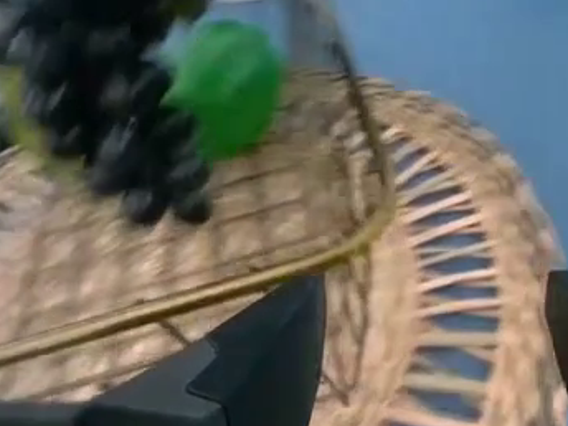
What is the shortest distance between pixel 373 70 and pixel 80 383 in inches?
10.14

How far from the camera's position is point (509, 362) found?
20.7 centimetres

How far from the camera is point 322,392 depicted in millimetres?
227

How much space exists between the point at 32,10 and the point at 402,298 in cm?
18.1

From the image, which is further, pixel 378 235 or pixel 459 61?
pixel 459 61

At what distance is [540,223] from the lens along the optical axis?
0.801 feet

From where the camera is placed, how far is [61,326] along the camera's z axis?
0.957ft

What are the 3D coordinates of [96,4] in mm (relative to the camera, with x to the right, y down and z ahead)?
(-64, -73, 202)

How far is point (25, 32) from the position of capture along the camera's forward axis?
199 millimetres

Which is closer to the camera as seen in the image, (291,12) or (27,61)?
(27,61)

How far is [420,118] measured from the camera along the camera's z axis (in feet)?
1.028

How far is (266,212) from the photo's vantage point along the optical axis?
30.4 centimetres

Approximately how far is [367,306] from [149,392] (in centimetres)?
19.0

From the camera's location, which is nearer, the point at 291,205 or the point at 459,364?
the point at 459,364

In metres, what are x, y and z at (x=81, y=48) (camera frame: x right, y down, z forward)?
(-0.070, -0.058, 0.204)

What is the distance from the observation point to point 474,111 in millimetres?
314

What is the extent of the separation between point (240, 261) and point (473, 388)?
0.134m
